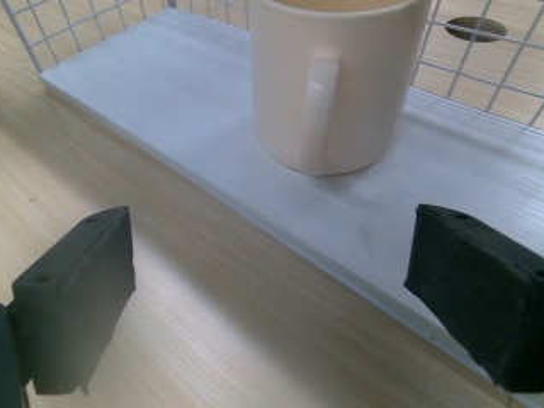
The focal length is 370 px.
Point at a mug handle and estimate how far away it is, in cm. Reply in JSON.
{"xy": [323, 72], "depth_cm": 15.3}
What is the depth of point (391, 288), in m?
0.162
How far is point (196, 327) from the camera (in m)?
0.175
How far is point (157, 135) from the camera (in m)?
0.244
